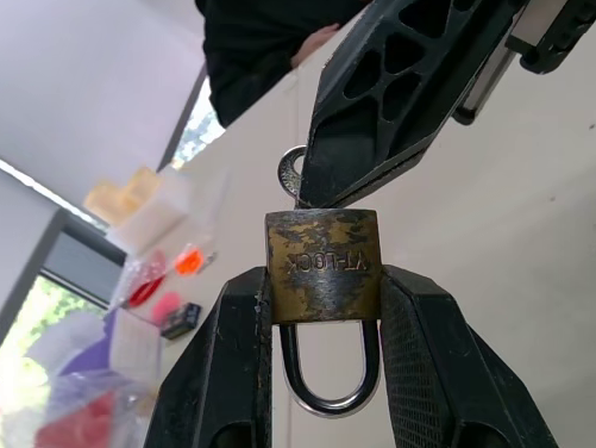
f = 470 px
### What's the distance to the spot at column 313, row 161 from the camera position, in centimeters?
approximately 10.7 centimeters

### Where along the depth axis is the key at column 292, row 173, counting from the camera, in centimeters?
approximately 11.3 centimeters

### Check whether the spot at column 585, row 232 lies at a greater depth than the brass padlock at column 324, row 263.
yep

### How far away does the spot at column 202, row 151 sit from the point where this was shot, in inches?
approximately 31.5 inches

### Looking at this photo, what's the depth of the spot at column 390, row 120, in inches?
approximately 4.0 inches

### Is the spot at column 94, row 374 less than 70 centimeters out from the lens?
yep

